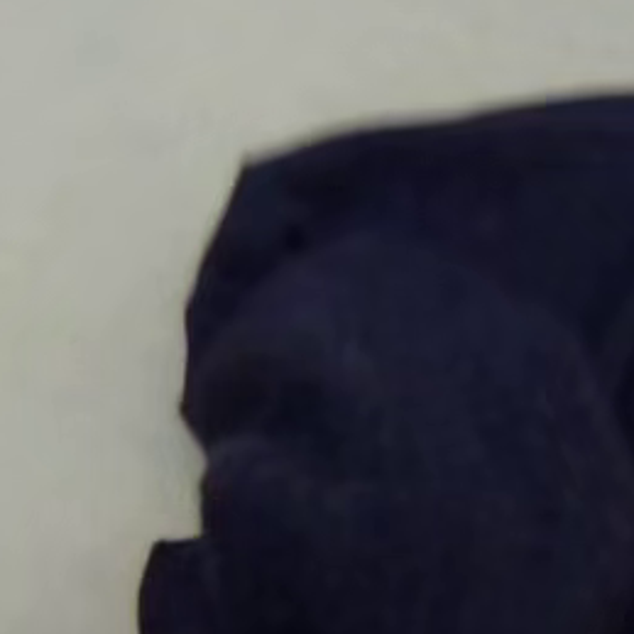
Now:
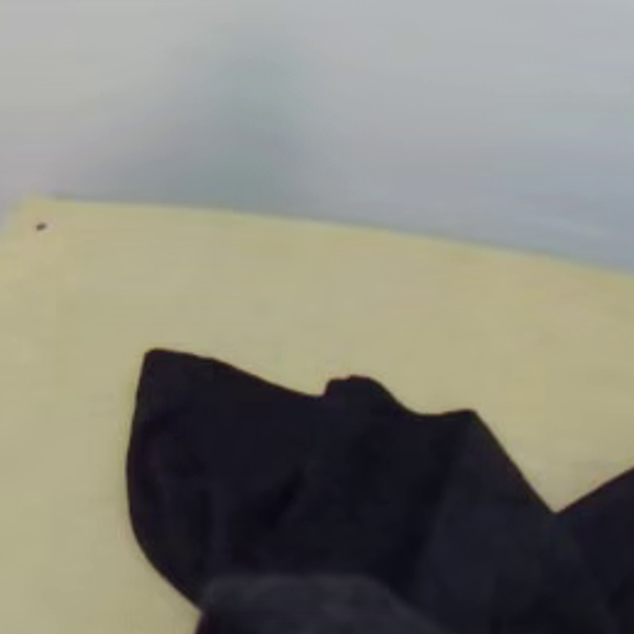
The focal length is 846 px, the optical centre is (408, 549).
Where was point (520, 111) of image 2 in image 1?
out of view
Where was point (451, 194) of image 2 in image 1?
out of view
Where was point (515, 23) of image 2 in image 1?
out of view
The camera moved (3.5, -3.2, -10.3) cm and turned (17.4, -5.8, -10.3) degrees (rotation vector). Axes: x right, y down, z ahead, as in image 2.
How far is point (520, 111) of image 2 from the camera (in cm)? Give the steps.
Same point in image 1: out of view, so can't triangulate
Depth by eye ~ 43.4 cm
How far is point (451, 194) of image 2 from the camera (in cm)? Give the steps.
Same point in image 1: out of view, so can't triangulate
Depth by eye ~ 48.4 cm
